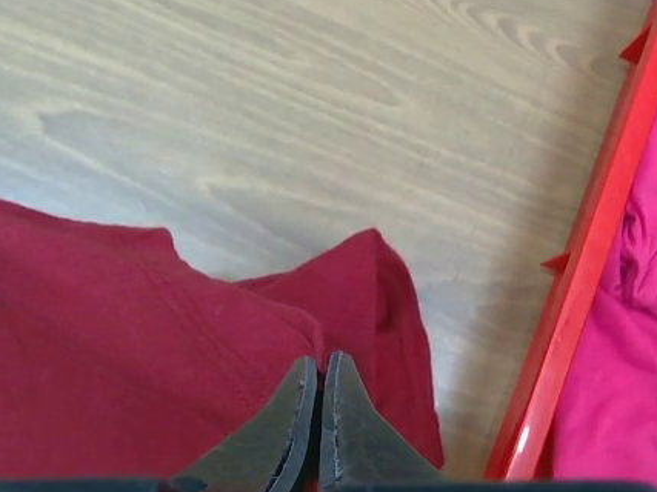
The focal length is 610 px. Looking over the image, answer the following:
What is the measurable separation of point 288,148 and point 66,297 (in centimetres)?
15.0

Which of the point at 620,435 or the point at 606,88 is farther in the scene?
the point at 606,88

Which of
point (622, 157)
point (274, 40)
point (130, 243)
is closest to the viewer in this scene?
point (622, 157)

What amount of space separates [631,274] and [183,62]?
28.8 cm

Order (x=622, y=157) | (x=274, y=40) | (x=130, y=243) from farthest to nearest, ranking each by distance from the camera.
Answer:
(x=274, y=40) > (x=130, y=243) > (x=622, y=157)

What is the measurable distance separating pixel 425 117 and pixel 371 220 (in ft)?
0.24

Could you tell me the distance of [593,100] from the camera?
0.39 meters

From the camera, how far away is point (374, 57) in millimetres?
384

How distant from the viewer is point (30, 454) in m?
0.32

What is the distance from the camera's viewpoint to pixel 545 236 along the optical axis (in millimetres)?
366

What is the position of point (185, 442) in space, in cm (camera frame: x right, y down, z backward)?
(-7.6, 10.5, -32.0)

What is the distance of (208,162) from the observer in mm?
366

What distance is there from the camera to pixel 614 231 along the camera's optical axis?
290 mm

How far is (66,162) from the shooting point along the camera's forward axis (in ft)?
1.19

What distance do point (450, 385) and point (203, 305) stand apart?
0.15 metres

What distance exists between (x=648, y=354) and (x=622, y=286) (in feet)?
0.14

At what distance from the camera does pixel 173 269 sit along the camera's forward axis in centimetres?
31.8

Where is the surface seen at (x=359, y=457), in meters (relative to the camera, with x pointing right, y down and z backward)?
(0.004, 0.030, -0.083)

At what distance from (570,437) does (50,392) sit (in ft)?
0.94

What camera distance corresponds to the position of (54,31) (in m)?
0.38

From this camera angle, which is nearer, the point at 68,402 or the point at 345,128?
the point at 68,402

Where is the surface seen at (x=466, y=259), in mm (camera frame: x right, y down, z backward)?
(82, 8, -360)

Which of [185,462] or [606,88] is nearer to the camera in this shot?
[185,462]
